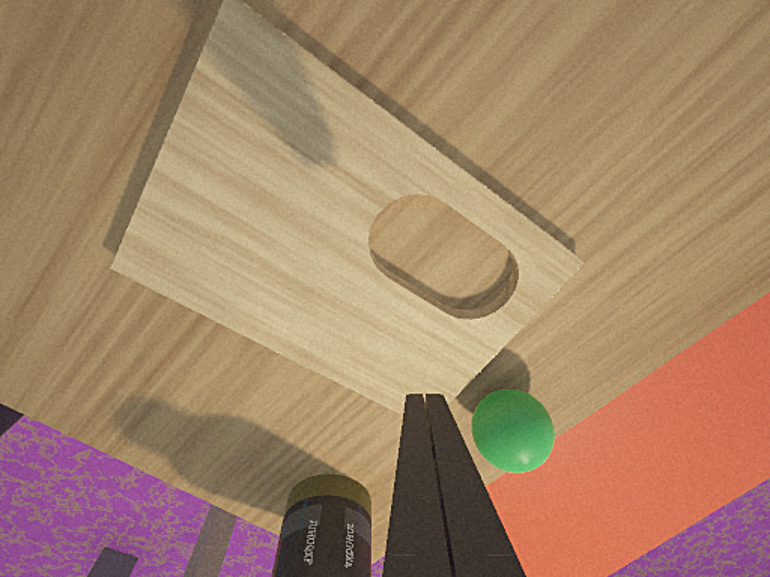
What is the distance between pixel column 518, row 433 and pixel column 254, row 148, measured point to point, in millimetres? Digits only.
176

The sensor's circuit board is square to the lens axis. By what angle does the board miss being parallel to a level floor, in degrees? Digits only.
26

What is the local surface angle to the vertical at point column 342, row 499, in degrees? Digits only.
1

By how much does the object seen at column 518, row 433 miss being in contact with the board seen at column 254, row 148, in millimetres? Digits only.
12

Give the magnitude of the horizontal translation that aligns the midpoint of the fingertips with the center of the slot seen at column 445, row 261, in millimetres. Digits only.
26

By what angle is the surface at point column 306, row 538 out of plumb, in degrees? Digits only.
0

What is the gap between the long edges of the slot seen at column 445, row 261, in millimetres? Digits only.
43

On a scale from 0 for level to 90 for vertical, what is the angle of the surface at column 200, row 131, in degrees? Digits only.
0

